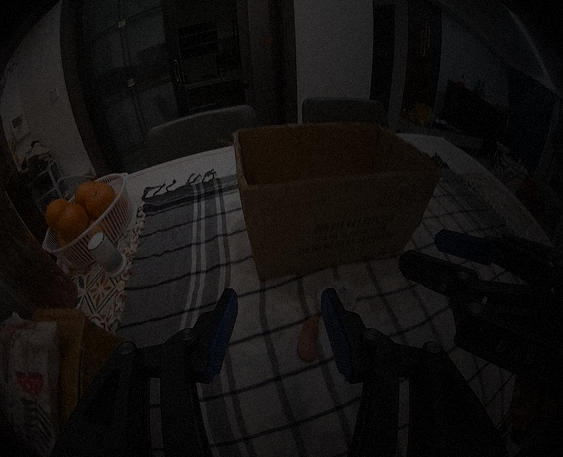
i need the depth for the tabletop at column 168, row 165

around 0.559 m

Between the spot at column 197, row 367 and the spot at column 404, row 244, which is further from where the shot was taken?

the spot at column 404, row 244

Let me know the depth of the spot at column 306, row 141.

around 0.295 m

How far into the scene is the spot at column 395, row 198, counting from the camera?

around 0.211 m

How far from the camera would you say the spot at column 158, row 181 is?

around 0.496 m

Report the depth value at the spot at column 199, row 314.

around 0.255 m

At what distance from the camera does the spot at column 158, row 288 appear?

around 0.280 m

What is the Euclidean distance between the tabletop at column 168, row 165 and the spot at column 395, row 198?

around 0.601 m

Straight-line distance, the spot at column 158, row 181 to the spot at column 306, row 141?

around 0.411 m

